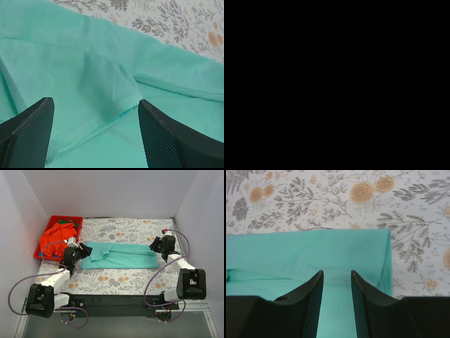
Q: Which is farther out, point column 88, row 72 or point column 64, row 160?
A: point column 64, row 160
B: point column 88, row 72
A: B
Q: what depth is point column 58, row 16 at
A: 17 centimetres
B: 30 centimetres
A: B
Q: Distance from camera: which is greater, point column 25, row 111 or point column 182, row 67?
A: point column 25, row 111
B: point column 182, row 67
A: B
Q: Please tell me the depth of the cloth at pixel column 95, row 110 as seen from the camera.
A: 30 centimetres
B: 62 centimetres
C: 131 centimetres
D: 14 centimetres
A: A
